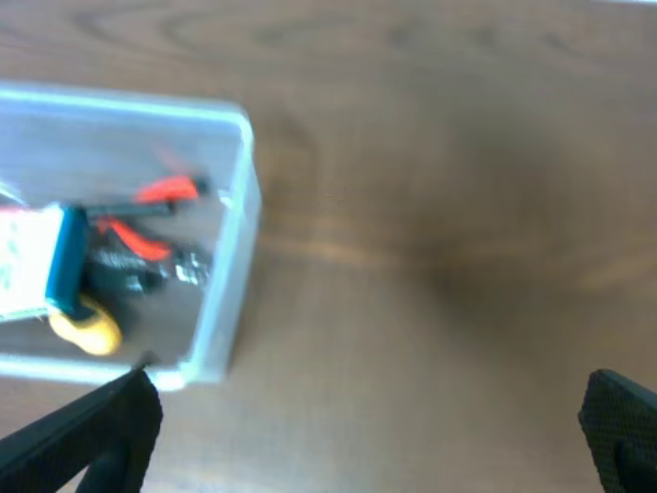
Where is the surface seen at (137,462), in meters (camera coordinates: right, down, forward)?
(-0.038, 0.043, 0.092)

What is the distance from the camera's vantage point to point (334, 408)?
0.329 metres

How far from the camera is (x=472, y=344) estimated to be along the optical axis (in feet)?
1.115

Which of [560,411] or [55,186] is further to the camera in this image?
[55,186]

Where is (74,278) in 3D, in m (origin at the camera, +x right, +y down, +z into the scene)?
(-0.183, 0.023, 0.337)

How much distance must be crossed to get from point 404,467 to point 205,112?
284 millimetres

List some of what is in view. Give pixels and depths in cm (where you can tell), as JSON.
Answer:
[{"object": "red handles", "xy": [166, 189], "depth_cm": 38.5}, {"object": "container", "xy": [227, 281]}]

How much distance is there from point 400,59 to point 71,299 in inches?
14.30

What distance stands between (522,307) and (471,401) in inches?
3.42

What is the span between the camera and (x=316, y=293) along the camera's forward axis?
363 mm

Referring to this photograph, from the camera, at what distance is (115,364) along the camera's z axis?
1.148 feet

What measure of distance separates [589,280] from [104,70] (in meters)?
0.498

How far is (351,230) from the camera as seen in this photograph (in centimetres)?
38.1

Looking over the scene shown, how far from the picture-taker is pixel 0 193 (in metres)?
0.413

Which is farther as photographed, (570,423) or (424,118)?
(424,118)

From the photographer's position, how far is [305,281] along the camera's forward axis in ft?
1.203

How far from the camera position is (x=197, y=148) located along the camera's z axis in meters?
0.361
